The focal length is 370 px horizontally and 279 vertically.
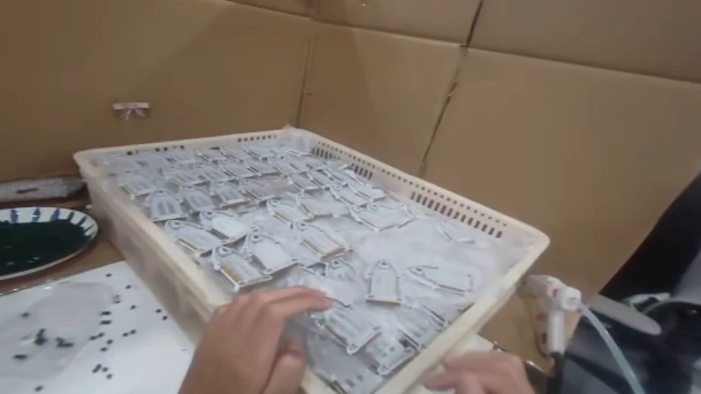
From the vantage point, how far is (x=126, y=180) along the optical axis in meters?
0.522

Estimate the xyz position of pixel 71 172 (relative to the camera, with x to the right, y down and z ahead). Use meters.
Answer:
(-0.448, -0.056, 0.642)

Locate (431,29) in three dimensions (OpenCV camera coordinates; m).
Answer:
(0.126, -0.344, 0.527)

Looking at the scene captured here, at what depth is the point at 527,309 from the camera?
546 millimetres

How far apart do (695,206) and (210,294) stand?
44.07 inches

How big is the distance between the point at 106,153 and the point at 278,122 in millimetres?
324

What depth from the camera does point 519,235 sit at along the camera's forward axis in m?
0.548

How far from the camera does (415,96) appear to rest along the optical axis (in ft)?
1.984

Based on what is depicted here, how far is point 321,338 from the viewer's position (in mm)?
329

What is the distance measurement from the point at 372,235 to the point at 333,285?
0.122 meters

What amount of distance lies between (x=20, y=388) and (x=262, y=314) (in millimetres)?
283

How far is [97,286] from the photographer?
0.513 m

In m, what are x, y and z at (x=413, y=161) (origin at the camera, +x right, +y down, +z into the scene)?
(0.121, -0.089, 0.670)

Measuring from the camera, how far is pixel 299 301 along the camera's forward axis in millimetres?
295

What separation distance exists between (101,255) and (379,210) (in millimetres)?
400

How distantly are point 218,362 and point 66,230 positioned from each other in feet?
1.495

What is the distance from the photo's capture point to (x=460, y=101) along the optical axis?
0.552 metres

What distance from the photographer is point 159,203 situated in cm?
48.3
